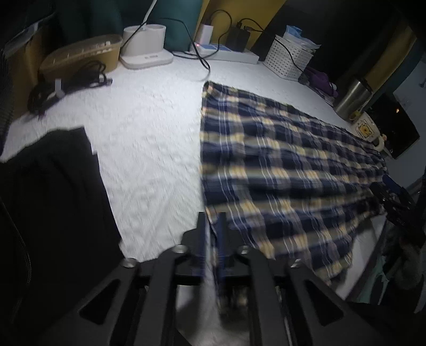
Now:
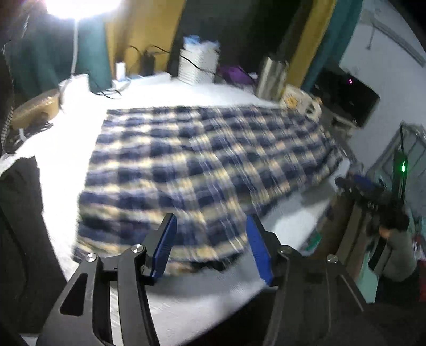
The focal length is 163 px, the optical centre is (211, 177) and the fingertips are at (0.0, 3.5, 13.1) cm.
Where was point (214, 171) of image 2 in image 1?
[336, 195]
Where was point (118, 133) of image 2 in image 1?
[231, 118]
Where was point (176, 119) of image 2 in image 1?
[292, 121]
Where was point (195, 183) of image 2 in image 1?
[323, 204]
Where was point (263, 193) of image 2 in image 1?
[356, 220]
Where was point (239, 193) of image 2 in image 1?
[346, 220]
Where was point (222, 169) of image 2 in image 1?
[339, 196]
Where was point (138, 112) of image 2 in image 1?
[248, 98]
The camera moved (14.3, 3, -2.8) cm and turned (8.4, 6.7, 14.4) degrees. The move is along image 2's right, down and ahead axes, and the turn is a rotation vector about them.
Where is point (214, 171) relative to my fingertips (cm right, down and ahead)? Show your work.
In image 1: (336, 195)
Lens distortion: too large to triangulate
Depth by eye: about 20.3 cm
Right of the camera = (x - centre x) * depth / focal length = (214 - 211) * 20.3 / 163 = 0.4 cm
Down from the camera = (y - centre y) * depth / focal length = (171 - 177) * 20.3 / 163 = -0.7 cm
Offset = (right, down, depth) - fingertips = (0.4, -0.7, 20.3) - (0.0, 3.5, 13.1) = (0.4, -4.2, 7.2) cm
Between the fingers? no
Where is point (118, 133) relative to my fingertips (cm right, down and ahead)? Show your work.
In image 1: (231, 118)
Lens distortion: too large to triangulate
Depth by eye: about 23.0 cm
Right of the camera: about -15.3 cm
Down from the camera: about -7.2 cm
Offset = (right, down, depth) - fingertips = (-15.3, -7.2, 23.0) - (0.0, 3.5, 13.1) = (-15.3, -10.7, 9.9) cm
Between the fingers? no
